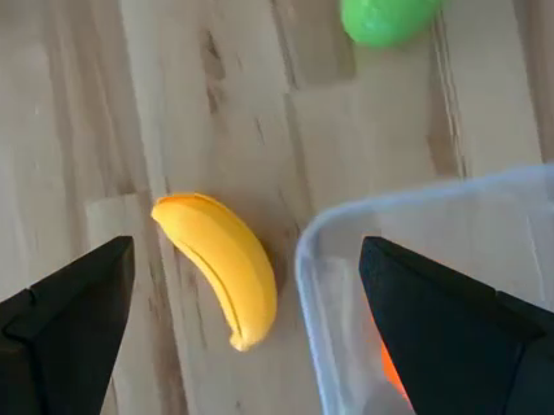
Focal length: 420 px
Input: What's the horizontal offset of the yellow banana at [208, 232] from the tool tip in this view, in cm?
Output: 1.6 centimetres to the left to line up with the yellow banana.
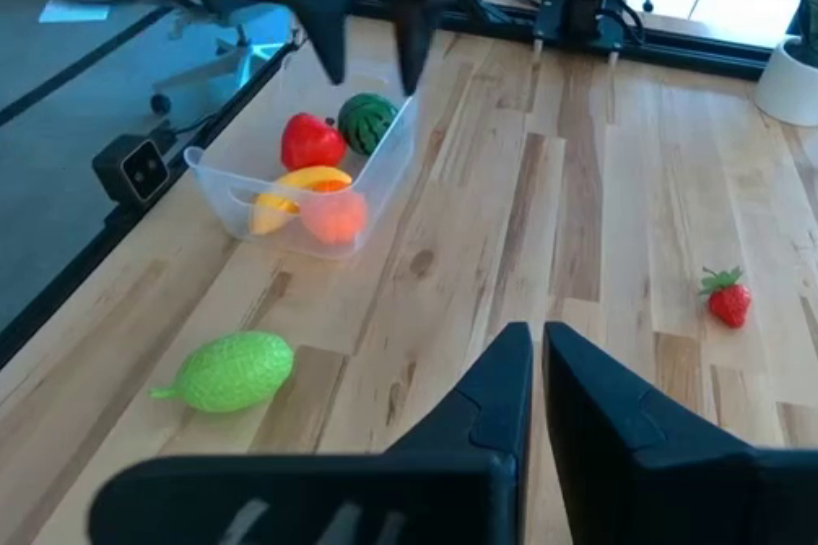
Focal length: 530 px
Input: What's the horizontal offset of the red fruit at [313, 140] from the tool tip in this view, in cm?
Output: 16.7 centimetres to the left to line up with the red fruit at [313, 140].
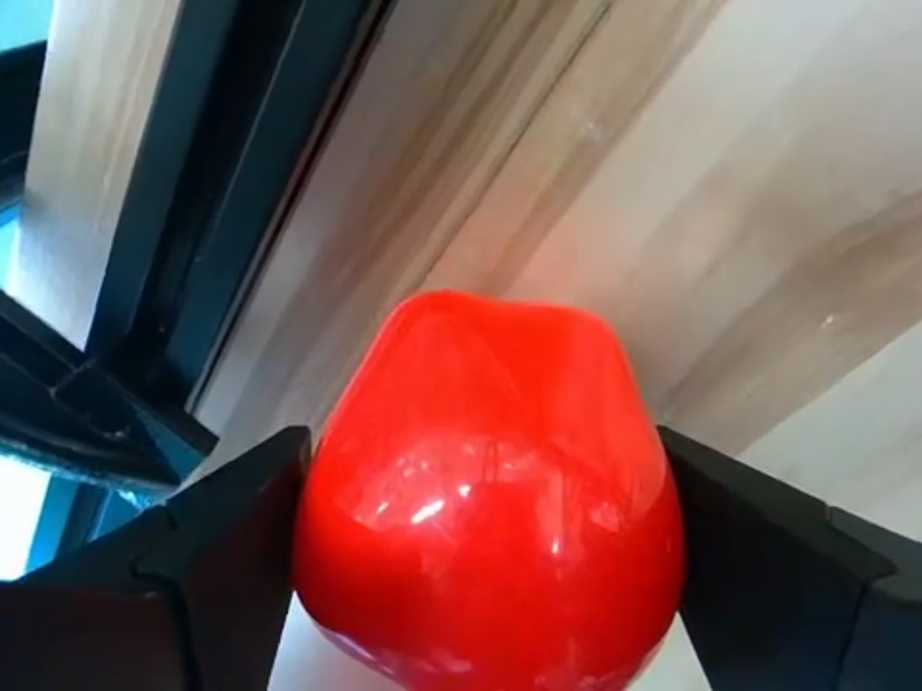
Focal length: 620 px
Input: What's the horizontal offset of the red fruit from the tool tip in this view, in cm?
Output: 0.3 centimetres to the left to line up with the red fruit.
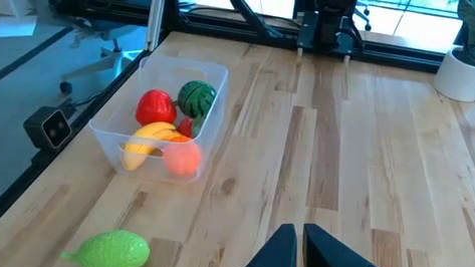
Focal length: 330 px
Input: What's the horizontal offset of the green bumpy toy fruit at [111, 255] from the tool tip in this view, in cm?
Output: 16.7 centimetres to the left to line up with the green bumpy toy fruit at [111, 255].
